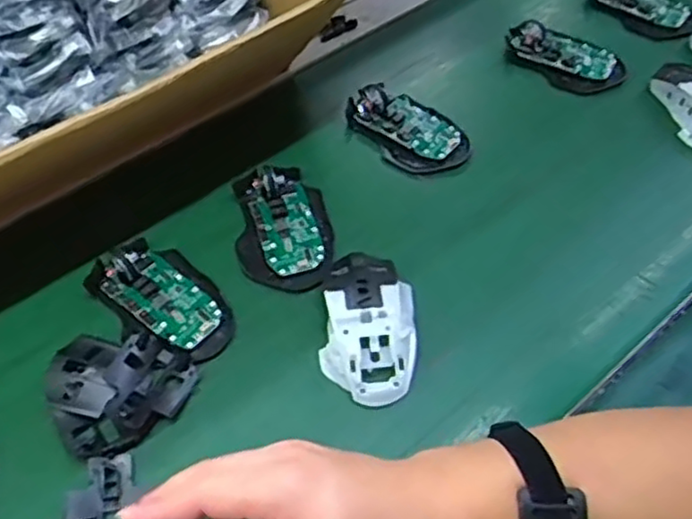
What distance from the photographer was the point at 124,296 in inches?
19.64

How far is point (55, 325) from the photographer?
1.634 feet

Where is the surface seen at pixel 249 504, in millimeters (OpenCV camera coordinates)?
(-47, 118, 331)

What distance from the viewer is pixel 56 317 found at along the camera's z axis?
50.2 centimetres

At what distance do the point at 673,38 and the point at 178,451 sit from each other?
594mm

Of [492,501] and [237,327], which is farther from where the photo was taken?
[237,327]

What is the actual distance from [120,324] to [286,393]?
13.4cm

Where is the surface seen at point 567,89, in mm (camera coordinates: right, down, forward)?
(207, -160, 634)

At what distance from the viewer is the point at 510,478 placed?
14.15 inches

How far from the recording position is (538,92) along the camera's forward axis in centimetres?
63.5

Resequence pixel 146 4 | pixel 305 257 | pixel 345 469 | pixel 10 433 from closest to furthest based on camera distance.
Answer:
pixel 345 469
pixel 10 433
pixel 305 257
pixel 146 4

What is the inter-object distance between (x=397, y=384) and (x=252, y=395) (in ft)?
0.319

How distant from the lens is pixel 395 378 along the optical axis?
0.456 metres

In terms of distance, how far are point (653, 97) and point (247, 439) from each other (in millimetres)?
465

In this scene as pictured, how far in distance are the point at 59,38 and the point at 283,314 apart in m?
0.286

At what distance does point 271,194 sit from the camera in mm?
545

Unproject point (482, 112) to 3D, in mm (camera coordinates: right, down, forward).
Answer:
(124, -133, 615)

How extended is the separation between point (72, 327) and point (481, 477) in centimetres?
30.9

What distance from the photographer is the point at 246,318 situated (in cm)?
49.7

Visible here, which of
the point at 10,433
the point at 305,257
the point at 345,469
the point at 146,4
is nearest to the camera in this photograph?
the point at 345,469

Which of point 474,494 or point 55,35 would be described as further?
point 55,35

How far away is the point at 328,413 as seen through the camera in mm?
456

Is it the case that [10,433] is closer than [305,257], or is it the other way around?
[10,433]
